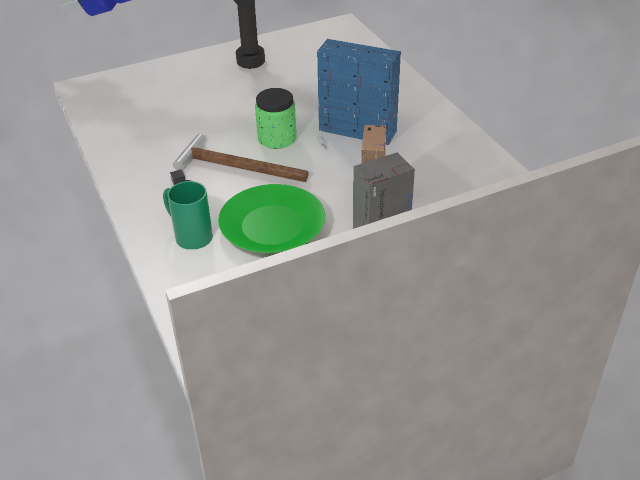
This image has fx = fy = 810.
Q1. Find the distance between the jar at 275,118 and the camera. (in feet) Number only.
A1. 5.7

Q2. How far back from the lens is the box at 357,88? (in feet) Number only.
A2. 5.7

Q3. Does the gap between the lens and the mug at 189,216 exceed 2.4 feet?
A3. Yes

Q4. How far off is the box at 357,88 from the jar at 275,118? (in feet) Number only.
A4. 0.6

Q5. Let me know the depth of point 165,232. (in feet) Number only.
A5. 5.2

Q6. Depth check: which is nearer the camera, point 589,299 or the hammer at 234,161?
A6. point 589,299

